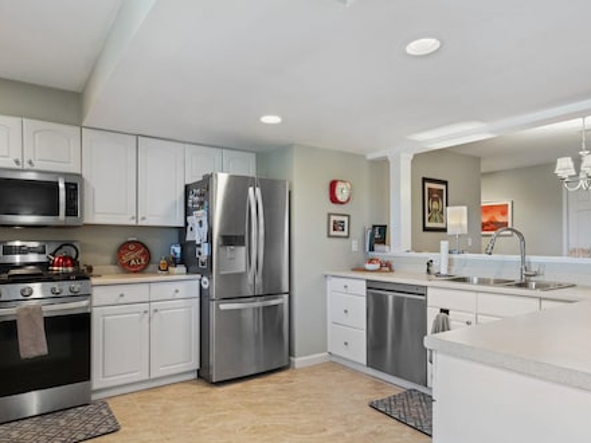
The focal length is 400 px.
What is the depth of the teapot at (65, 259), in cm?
321.9
